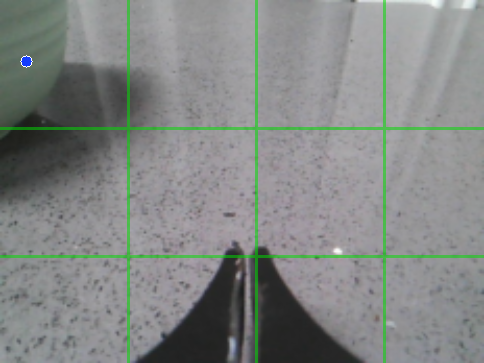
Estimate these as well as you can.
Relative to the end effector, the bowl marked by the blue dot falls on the left.
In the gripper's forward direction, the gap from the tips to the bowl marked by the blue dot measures 4.1 in.
